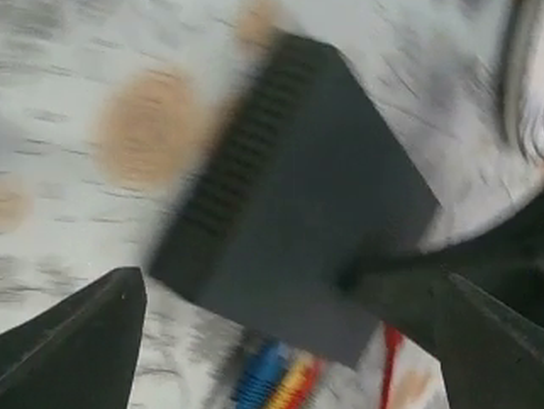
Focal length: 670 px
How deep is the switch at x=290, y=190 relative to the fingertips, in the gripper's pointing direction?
7.3 cm
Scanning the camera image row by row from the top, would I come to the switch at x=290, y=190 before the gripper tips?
yes
